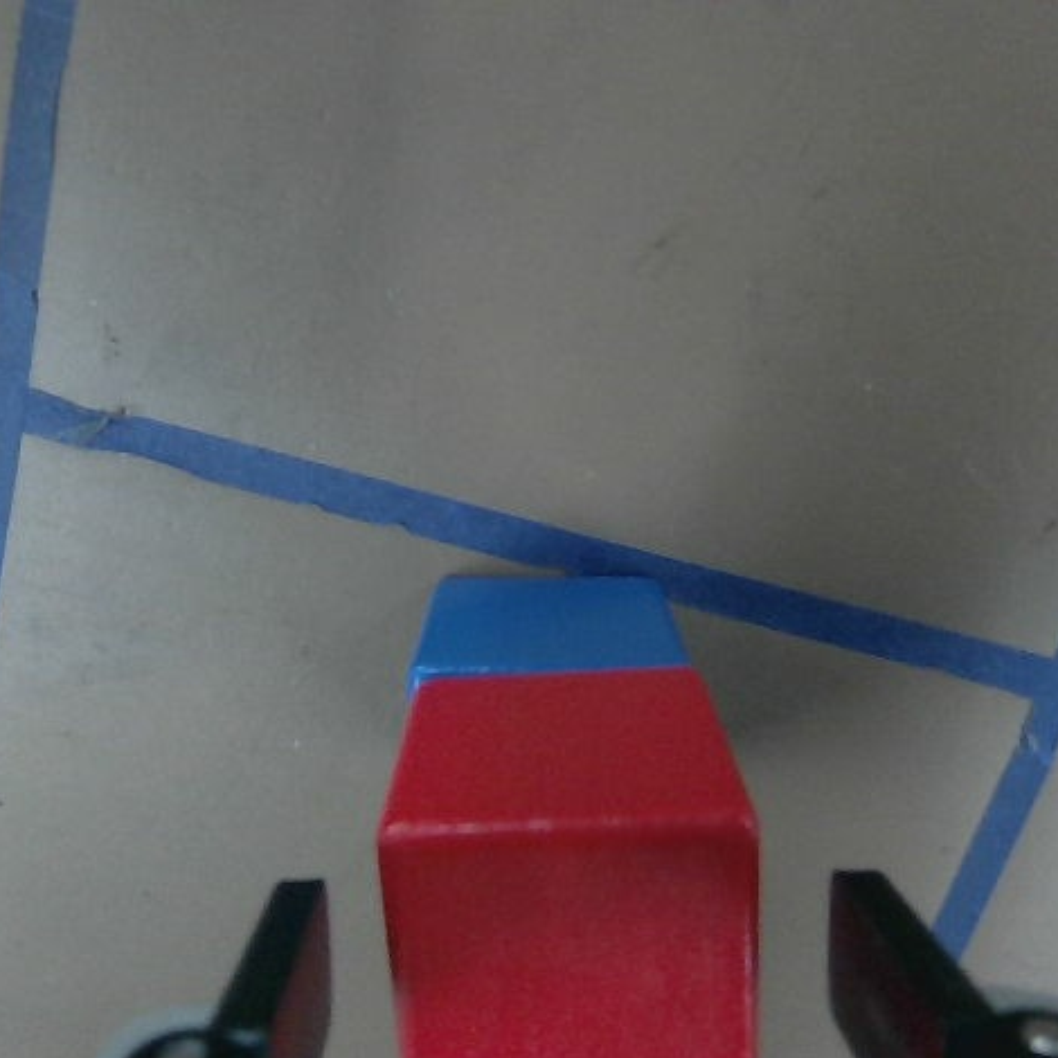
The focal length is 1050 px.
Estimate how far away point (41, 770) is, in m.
0.24
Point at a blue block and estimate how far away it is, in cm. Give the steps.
Pixel: (489, 624)
Edges: (423, 635), (670, 611)
Size in the image = √((670 − 423)² + (635 − 611)²) = 248 px
True size ≈ 4.8 cm
Distance from the camera = focal length × true size ÷ size in the image = 1050 × 4.8 ÷ 248 = 20.3 cm
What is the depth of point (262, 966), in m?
0.12
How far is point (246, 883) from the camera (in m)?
0.25
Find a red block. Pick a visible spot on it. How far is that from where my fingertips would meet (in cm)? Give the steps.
Where the fingertips would meet: at (574, 917), depth ≈ 16.0 cm
Red block: at (570, 831), depth ≈ 13.4 cm
Ahead = object depth − fingertip depth = 13.4 − 16.0 = -2.6 cm
Right of the fingertips ≈ -0.2 cm
Down from the fingertips ≈ -2.0 cm
Distance = √(ahead² + right² + down²) = √((-2.6)² + (-0.2)² + (-2.0)²) = 3.3 cm
